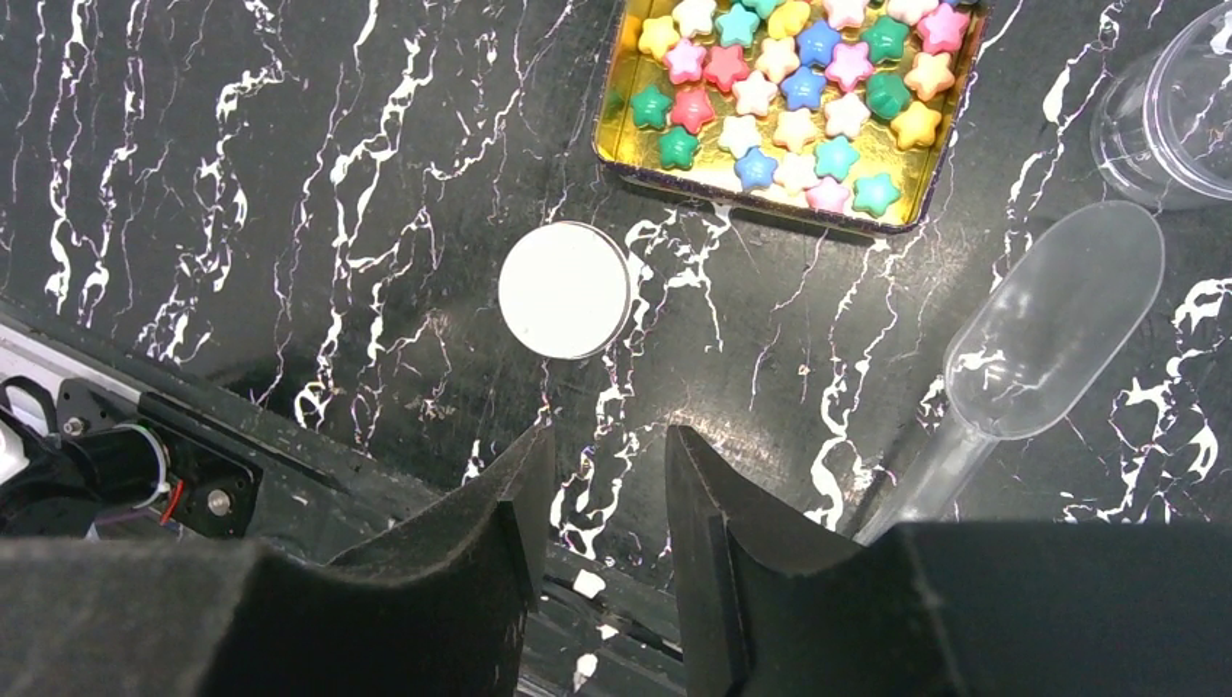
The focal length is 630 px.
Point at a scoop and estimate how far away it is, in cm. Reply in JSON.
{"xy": [1038, 344], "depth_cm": 33.0}
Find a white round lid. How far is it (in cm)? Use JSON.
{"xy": [562, 294], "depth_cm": 38.4}
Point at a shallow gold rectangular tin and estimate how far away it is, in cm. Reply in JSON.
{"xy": [626, 144], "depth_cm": 36.7}
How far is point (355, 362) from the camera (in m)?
0.44
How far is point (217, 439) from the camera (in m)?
0.48
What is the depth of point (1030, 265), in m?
0.33
